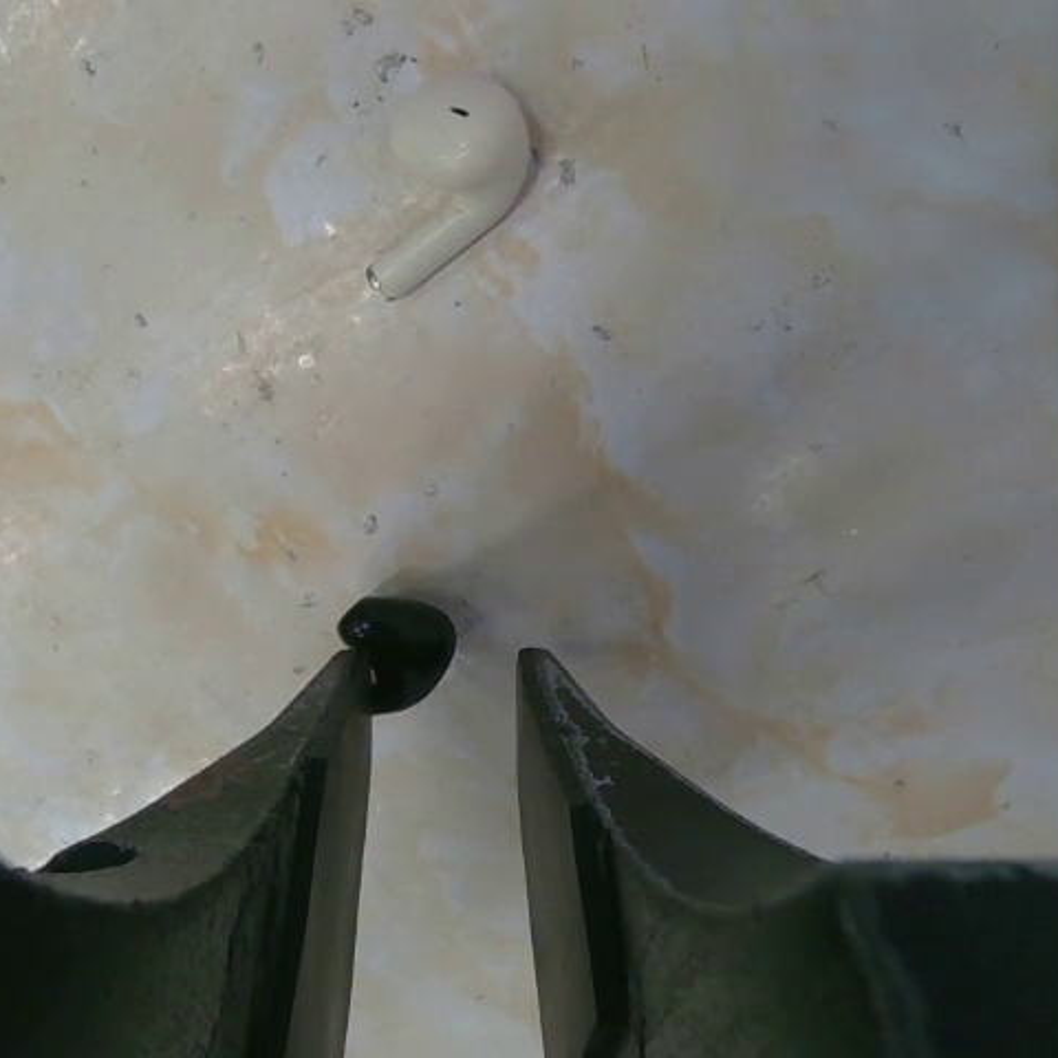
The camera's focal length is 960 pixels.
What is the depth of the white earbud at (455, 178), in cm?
12.4
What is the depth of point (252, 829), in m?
0.079
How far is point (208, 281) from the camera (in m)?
0.145
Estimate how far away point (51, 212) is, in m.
0.145
